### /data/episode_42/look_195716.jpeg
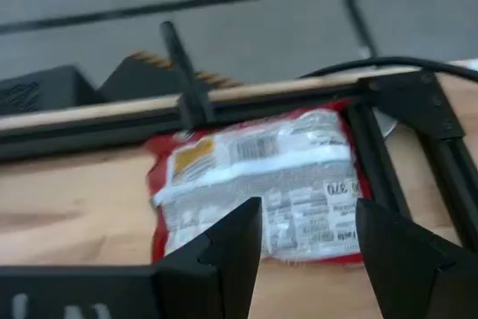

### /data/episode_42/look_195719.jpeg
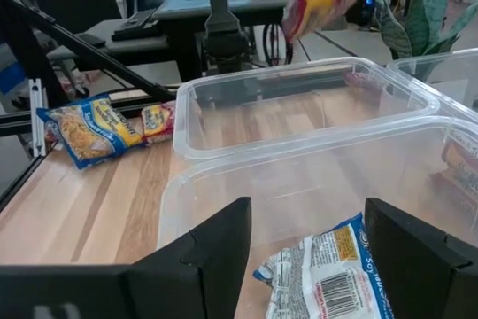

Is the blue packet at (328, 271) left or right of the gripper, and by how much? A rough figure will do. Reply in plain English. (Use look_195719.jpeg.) Measured left/right from the fingertips, the blue packet at (328, 271) sits 3 centimetres right.
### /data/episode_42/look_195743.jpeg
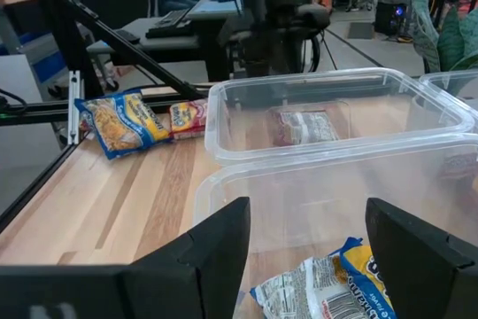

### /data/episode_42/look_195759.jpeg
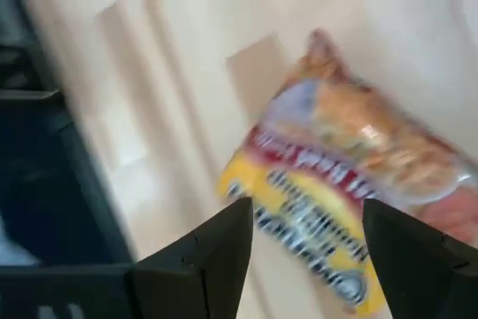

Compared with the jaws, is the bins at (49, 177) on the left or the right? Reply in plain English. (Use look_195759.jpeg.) The lateral correction needed for the bins at (49, 177) is to the left.
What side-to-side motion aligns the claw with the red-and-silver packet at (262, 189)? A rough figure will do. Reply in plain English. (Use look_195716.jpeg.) The side offset from the fingertips to the red-and-silver packet at (262, 189) works out to 2 centimetres left.
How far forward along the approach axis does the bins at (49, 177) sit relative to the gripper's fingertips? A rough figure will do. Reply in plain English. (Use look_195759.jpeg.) The along-axis distance from the fingertips to the bins at (49, 177) works out to 13 centimetres.
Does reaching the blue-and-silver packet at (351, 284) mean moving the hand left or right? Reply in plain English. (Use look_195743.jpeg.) Relative to my fingers, the blue-and-silver packet at (351, 284) is on my right.
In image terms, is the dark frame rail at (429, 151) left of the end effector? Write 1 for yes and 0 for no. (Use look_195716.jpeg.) 0
